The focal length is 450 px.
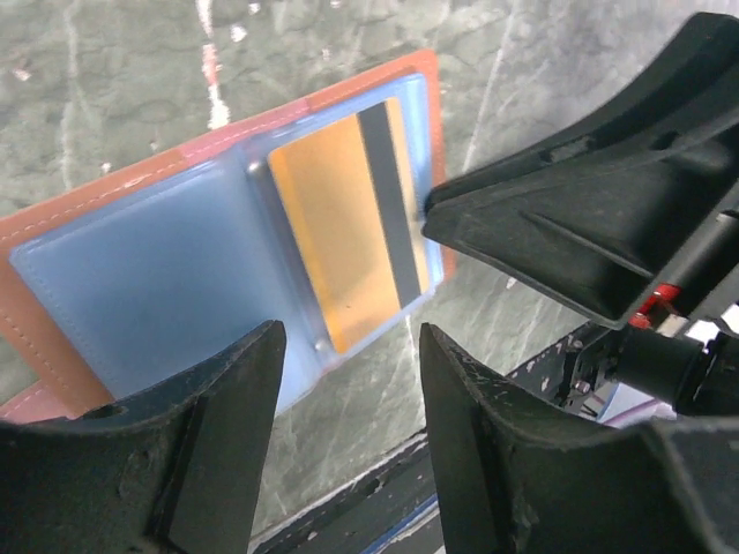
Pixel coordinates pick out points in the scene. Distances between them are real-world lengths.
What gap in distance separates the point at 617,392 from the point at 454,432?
0.49 metres

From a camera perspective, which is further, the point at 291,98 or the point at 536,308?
the point at 536,308

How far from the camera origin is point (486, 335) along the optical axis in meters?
0.27

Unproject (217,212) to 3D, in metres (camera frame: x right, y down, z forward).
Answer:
(-0.044, -0.019, 0.131)

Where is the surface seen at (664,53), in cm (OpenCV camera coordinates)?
(10.9, -8.3, 16.4)

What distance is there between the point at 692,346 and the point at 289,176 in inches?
15.31

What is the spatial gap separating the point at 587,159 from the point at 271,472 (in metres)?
0.17

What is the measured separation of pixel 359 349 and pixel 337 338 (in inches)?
0.68

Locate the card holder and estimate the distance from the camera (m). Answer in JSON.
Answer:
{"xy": [128, 277], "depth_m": 0.121}

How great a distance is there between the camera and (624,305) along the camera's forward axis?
0.16 metres

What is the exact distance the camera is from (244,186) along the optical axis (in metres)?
0.14

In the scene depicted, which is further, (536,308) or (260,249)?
(536,308)

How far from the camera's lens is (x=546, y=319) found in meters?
0.32

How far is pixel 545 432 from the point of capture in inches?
2.55

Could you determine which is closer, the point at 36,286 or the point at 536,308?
the point at 36,286

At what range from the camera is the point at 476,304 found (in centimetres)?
25.4

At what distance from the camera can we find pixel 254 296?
0.15 m

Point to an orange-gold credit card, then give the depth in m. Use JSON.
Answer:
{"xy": [335, 242], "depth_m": 0.161}

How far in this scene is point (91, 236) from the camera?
113mm
